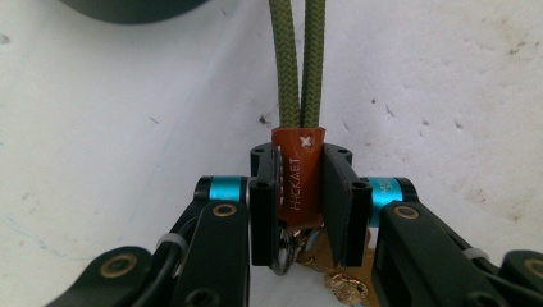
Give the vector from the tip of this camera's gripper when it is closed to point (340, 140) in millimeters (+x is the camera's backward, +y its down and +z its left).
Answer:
(-17, -14, -22)

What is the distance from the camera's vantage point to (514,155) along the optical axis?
12.1cm

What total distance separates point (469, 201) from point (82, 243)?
19.4 centimetres

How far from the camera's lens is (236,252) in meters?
0.055

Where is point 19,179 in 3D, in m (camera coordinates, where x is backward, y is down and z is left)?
(-0.154, 0.015, 0.140)

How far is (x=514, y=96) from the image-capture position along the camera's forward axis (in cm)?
12.0

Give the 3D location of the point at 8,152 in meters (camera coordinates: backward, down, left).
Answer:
(-0.155, 0.000, 0.147)

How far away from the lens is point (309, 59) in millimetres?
84

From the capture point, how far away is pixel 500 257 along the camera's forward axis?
0.122 meters

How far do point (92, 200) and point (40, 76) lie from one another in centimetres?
7.5

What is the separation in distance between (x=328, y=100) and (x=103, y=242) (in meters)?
0.138

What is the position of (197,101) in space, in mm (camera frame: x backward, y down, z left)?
(-140, -26, 37)

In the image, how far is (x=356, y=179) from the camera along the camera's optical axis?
7.5 cm

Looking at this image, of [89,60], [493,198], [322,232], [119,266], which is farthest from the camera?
[89,60]

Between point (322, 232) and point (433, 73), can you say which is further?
point (433, 73)

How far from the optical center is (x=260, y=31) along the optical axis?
0.443 ft

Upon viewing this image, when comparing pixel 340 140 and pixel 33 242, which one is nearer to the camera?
pixel 340 140

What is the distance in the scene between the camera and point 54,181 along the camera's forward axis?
0.151 m

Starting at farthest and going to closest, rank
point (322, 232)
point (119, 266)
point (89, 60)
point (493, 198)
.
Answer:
point (89, 60) > point (493, 198) > point (322, 232) > point (119, 266)

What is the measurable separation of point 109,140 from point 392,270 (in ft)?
0.473

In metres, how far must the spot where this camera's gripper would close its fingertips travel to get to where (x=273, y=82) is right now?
0.048

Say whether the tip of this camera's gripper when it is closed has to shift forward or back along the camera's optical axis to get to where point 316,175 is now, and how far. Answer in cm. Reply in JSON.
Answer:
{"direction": "back", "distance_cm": 2.4}

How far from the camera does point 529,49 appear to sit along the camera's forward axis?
120 mm

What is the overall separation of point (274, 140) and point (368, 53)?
0.239 feet

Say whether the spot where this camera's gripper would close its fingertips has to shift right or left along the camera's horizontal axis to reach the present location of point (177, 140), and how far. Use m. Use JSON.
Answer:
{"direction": "left", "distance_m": 0.058}

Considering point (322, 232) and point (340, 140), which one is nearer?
point (322, 232)
